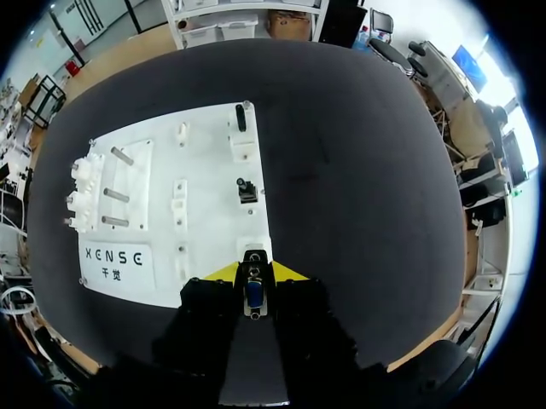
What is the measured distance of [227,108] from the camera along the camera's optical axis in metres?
0.217

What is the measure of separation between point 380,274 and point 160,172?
0.311 meters

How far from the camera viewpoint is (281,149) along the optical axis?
216mm

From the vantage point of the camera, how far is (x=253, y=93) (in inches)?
9.30

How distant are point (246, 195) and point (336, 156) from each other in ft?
0.434

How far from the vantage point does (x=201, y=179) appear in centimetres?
19.5

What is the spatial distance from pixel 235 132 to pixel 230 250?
0.126 metres

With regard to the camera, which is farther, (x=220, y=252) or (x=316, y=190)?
(x=316, y=190)

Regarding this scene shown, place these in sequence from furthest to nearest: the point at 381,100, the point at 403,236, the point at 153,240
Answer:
the point at 381,100, the point at 403,236, the point at 153,240

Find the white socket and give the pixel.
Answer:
(253, 244)

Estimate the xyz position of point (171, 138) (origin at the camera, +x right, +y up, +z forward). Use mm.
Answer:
(-120, 80, 205)

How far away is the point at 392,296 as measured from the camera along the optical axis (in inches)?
7.05

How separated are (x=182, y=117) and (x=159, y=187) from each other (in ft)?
0.334

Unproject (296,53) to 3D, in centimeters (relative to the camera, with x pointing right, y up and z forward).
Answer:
(6.7, 29.4, 27.0)

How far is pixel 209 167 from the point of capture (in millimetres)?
198

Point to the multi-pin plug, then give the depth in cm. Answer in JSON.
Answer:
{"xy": [253, 294], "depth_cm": 8.6}

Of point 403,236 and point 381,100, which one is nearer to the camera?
point 403,236

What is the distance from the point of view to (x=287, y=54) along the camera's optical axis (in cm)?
26.6

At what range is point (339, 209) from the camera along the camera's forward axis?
8.01 inches
